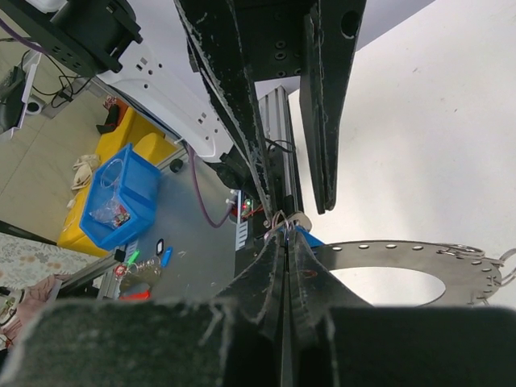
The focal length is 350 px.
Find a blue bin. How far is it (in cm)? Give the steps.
Location: (130, 176)
Endpoints: (87, 235), (154, 167)
Size in pixels = sqrt((154 - 87)^2 + (235 - 167)^2) = 95 px
Actual size ≈ 24.2 cm
Distance from the camera = focal length * actual size / size in pixels = 350 * 24.2 / 95 = 89.2 cm
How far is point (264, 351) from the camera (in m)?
0.048
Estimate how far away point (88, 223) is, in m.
0.860
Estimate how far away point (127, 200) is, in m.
0.819
